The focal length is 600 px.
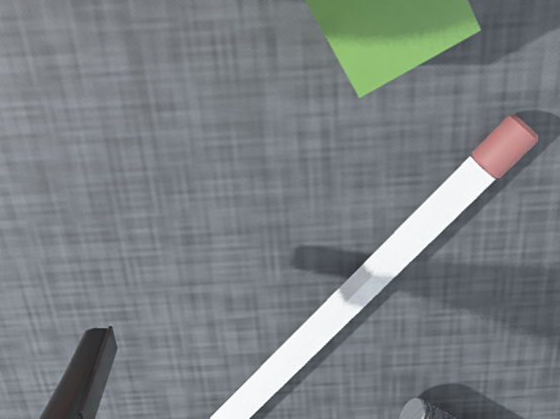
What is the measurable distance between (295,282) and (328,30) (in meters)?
0.078

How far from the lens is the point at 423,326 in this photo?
0.568 ft

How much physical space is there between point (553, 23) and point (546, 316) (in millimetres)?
83

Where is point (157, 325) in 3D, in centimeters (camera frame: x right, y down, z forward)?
(-3.5, 3.3, 17.4)

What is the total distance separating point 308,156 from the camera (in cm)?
15.1

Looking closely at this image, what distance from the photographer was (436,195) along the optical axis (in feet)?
0.490

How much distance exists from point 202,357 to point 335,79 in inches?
3.55

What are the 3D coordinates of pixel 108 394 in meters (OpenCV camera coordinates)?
(-0.052, 0.056, 0.185)

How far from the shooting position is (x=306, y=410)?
0.615 feet

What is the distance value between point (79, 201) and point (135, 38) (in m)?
0.045

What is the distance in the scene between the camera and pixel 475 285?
167mm

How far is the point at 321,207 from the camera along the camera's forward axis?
157 millimetres

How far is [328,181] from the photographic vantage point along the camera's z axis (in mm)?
154

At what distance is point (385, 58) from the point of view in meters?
0.113
